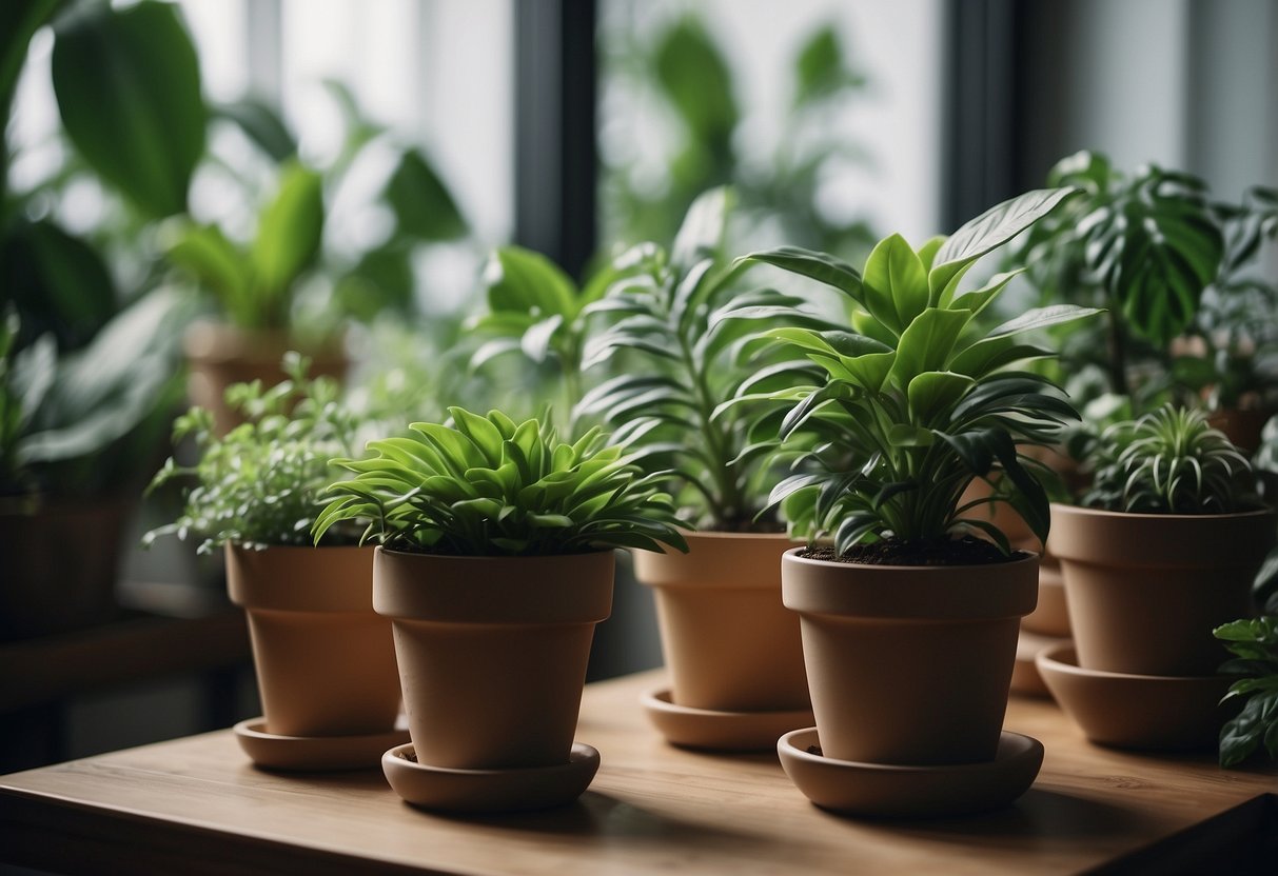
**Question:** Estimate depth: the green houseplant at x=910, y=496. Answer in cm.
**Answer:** approx. 108.9 cm

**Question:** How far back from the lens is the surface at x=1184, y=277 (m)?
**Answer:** approx. 1.274 m

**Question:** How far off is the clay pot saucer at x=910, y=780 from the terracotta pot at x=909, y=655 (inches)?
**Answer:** approx. 2.5 in

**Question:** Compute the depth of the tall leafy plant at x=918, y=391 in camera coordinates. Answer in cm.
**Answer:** approx. 106.3 cm

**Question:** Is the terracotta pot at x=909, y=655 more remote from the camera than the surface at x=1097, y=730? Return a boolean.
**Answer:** false

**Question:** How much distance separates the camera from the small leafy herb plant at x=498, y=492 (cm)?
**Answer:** approx. 108.7 cm

